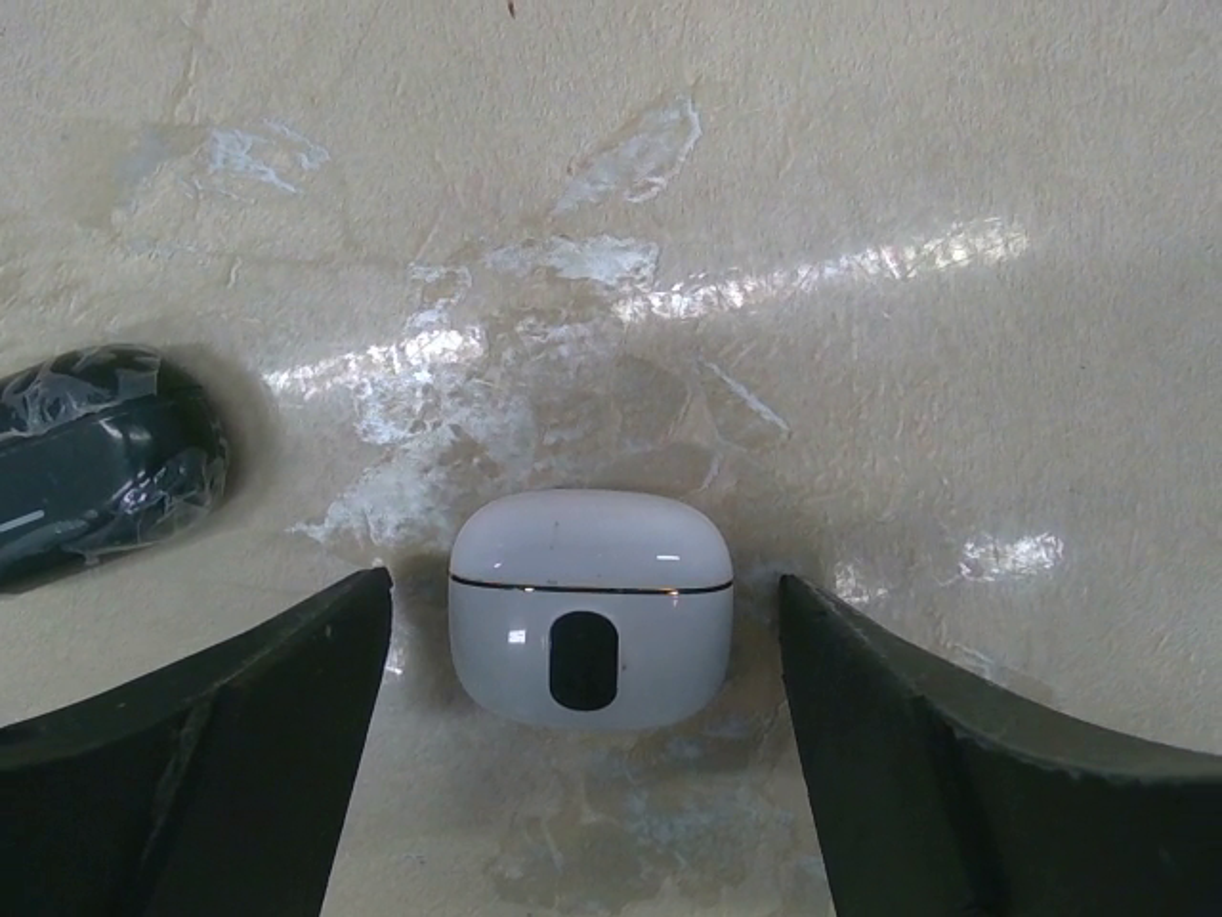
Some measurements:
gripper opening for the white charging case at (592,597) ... 52 millimeters
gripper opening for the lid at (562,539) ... 18 millimeters
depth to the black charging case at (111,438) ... 132 millimeters
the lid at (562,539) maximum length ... 49 millimeters
